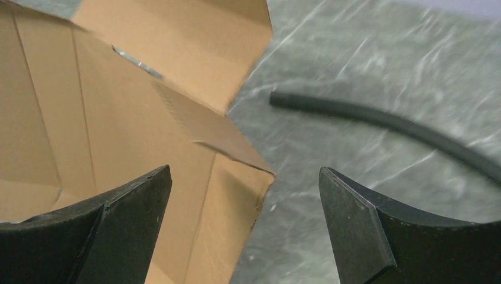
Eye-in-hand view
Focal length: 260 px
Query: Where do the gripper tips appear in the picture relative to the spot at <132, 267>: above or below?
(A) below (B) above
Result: B
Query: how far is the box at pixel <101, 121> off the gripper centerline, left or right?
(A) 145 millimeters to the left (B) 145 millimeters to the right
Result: A
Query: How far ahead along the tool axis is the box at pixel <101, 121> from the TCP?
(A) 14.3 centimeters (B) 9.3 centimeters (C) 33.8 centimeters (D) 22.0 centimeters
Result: B
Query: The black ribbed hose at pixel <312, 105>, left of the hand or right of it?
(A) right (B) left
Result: A
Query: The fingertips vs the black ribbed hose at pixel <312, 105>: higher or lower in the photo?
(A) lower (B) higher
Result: A
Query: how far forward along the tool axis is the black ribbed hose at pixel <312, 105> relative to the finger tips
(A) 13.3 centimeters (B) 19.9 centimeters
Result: B
